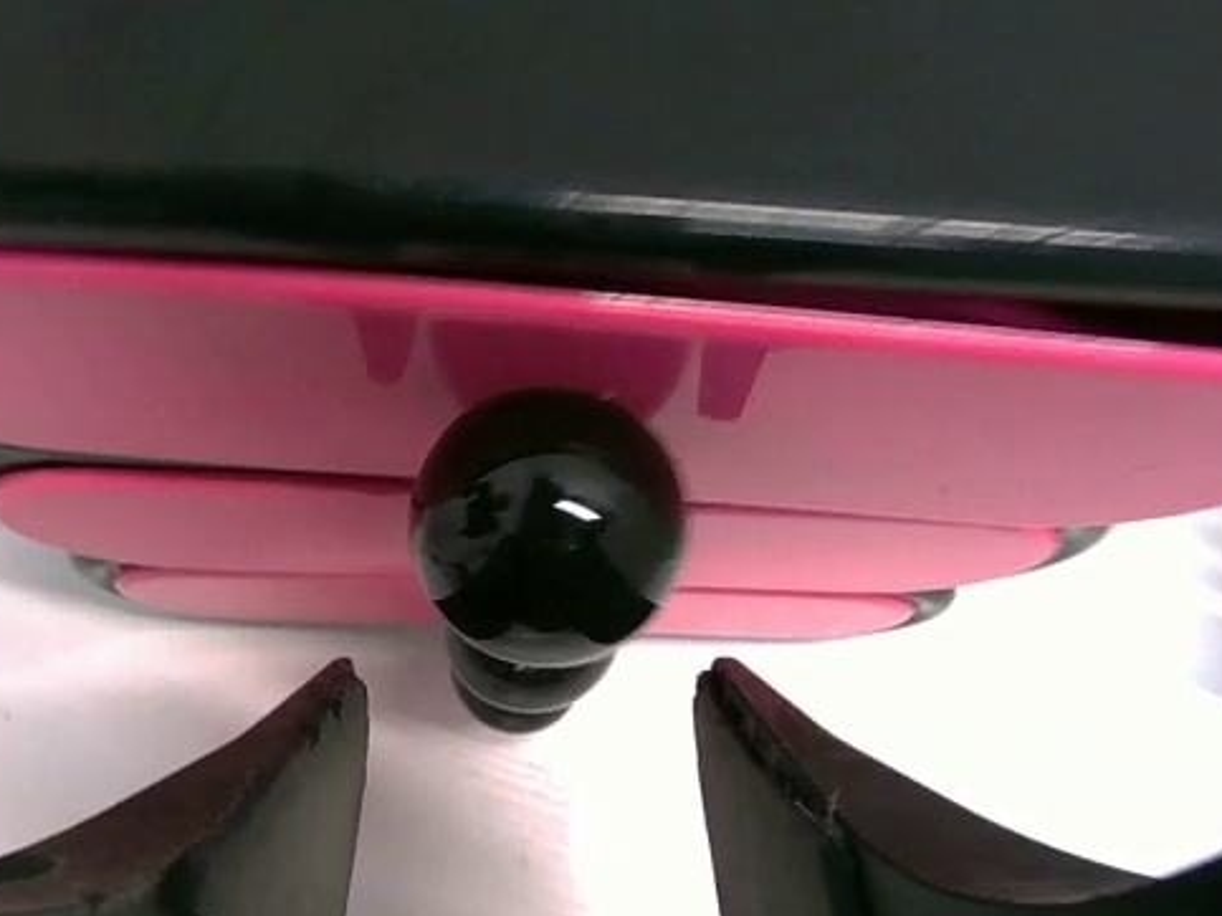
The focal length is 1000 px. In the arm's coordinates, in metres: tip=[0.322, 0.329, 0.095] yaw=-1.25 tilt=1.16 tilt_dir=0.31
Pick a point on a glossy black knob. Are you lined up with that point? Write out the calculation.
Glossy black knob: pixel (550, 517)
Going straight down, the gripper lands at: (527, 681)
Offset right in the picture ≈ 0.001 m
Offset up in the picture ≈ 0.007 m
Picture right, in the arm's axes = (cos(yaw), sin(yaw)) = (cos(-1.25), sin(-1.25)) = (0.315, -0.949)
Picture up, in the arm's axes = (-sin(yaw), cos(yaw)) = (0.949, 0.315)
Move = offset right × picture right + offset up × picture up = 0.001 × (0.315, -0.949) + 0.007 × (0.949, 0.315) = (0.007, 0.001) m
New position = tip + move = (0.322, 0.329) + (0.007, 0.001) = (0.329, 0.330) m
Length of the move = √(0.007² + 0.001²) = 0.007 m
Lined up (within 0.02 m)? 0.007 < 0.02, so yes
